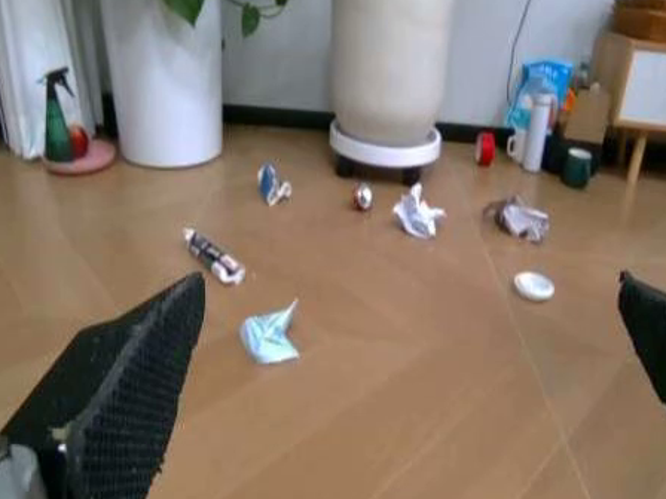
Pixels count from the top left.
<question>closest to cam between the point at column 335, row 456 and the point at column 51, row 285?</question>
<answer>The point at column 335, row 456</answer>
<question>closest to cam between the point at column 622, row 51 and the point at column 549, row 291?</question>
<answer>The point at column 549, row 291</answer>
<question>closest to cam between the point at column 64, row 70 and the point at column 98, row 135?</question>
<answer>The point at column 64, row 70</answer>
<question>Compute the depth of the point at column 173, row 3 in camera coordinates. (Unit: m)</question>
<answer>Roughly 1.37 meters</answer>
<question>How much is the distance from the point at column 98, row 135 to the point at column 64, row 70 (m)?</question>
<answer>Roughly 0.33 meters</answer>
